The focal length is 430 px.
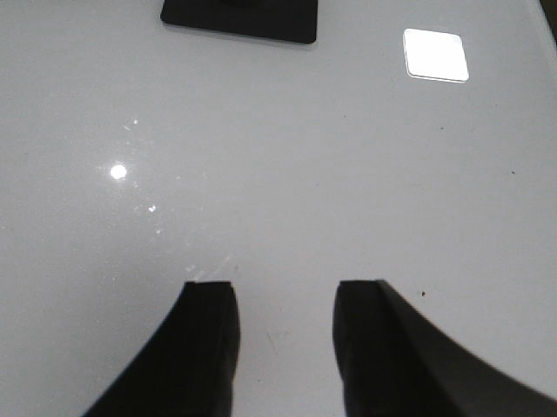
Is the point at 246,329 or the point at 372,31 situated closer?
the point at 246,329

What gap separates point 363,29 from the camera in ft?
1.581

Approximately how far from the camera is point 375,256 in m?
0.355

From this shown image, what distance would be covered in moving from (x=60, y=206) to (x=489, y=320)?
1.151ft

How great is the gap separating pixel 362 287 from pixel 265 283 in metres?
0.230

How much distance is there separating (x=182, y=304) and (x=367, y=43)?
1.436ft

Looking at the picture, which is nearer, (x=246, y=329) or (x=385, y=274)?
(x=246, y=329)

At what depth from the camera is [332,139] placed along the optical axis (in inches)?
15.98

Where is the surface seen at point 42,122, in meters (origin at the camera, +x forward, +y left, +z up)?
(0.376, 0.203, 0.067)

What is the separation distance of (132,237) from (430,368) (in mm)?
297

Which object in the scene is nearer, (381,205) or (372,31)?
(381,205)

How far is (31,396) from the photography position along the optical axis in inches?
11.00

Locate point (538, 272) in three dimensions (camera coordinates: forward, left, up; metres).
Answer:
(0.366, -0.222, -0.063)

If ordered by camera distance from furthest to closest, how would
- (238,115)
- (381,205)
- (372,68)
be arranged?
(372,68)
(238,115)
(381,205)

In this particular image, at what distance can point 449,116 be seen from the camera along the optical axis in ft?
1.432

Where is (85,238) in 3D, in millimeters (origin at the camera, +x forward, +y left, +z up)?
(333, 147, -31)

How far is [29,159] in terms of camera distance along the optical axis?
1.175 ft

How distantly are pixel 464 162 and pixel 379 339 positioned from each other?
36.3cm

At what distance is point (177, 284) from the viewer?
32.4cm

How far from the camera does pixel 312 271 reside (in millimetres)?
342

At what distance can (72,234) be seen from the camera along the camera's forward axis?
13.10 inches

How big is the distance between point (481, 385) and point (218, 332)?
0.161 ft

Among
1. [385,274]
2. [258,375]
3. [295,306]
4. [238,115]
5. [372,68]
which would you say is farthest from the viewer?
[372,68]
